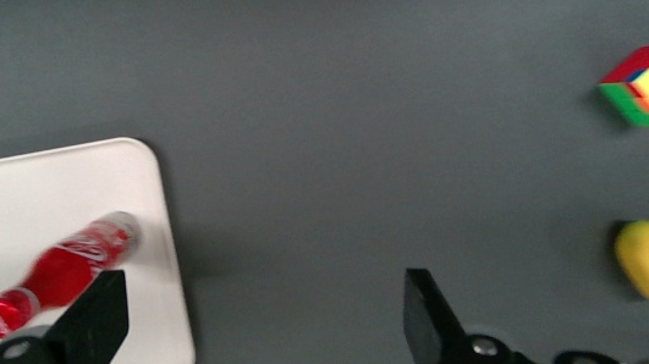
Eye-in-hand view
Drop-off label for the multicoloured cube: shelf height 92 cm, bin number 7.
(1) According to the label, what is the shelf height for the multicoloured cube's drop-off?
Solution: 92 cm
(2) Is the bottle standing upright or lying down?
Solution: The bottle is lying on its side.
(3) The cube @ column 642, row 84 sits on which side of the fingers, left or right?
Solution: right
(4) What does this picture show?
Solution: A robot gripper's dark fingers reach over a grey surface with a red-labelled bottle on a white tray at the left, and a multicoloured cube and a rounded yellow object at the right edge.
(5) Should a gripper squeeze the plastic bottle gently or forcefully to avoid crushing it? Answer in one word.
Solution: Gently
